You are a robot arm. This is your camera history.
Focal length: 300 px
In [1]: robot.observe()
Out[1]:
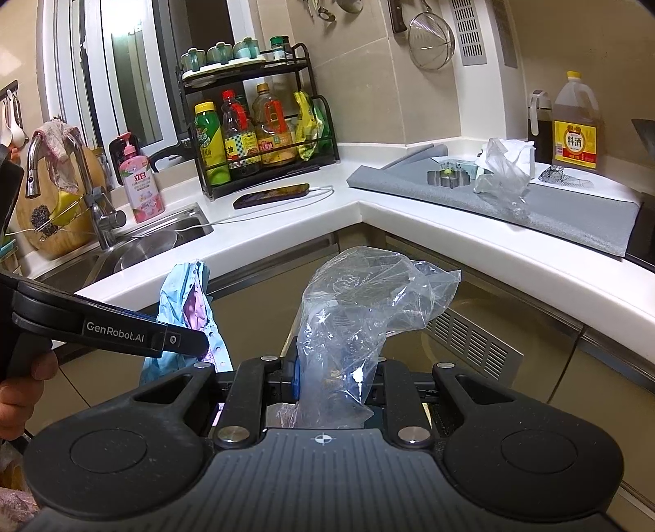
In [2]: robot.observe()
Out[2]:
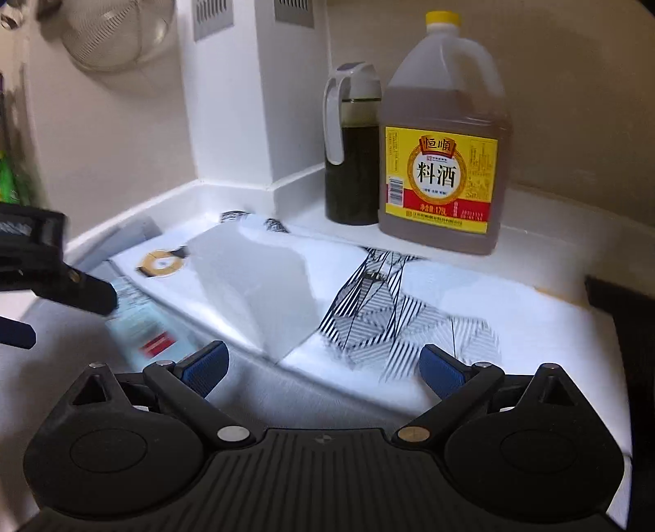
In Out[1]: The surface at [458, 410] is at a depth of 64 mm.
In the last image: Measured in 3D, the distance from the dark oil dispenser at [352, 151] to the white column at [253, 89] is 133 mm.
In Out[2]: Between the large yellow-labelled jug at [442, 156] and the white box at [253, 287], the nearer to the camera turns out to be the white box.
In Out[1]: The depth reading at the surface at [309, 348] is 105 mm.
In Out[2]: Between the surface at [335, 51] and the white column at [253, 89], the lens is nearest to the white column at [253, 89].
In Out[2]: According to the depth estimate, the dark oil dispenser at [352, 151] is 311 mm from the camera.
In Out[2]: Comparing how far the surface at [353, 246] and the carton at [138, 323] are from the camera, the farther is the surface at [353, 246].
